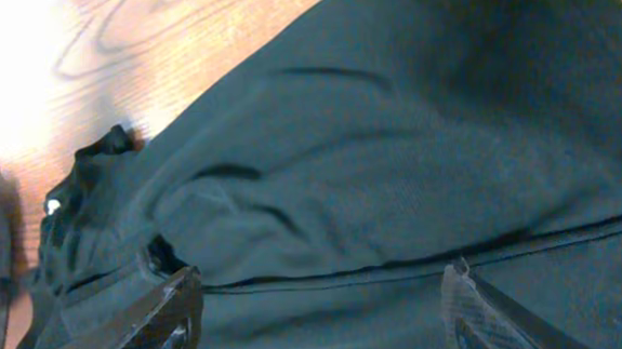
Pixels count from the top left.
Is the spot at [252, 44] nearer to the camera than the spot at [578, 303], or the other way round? I'd say the spot at [578, 303].
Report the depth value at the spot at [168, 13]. I'd say 36.0cm.
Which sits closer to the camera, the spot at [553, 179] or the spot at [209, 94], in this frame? The spot at [553, 179] is nearer.
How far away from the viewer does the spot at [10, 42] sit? The camera is 51.6cm from the spot at [10, 42].
